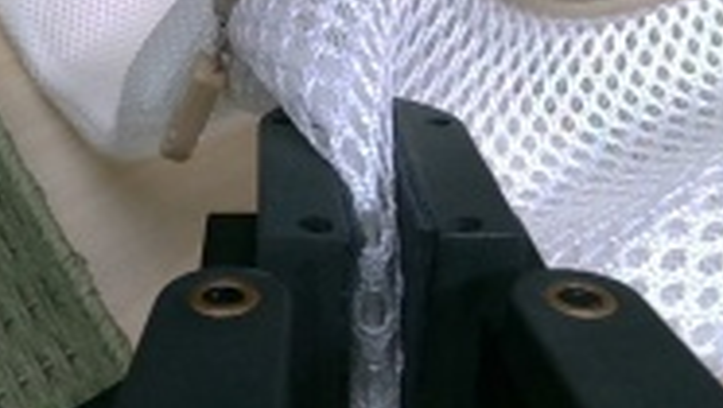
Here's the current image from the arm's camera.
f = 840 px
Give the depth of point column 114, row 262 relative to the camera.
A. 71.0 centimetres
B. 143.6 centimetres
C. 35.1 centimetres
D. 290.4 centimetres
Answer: C. 35.1 centimetres
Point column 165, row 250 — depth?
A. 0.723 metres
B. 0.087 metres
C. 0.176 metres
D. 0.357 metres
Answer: D. 0.357 metres
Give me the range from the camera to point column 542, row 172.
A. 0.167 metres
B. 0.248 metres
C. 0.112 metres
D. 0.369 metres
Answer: A. 0.167 metres
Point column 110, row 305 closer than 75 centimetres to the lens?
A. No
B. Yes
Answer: B. Yes
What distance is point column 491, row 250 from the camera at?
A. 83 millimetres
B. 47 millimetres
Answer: A. 83 millimetres
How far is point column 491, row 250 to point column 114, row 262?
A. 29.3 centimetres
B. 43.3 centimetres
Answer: A. 29.3 centimetres
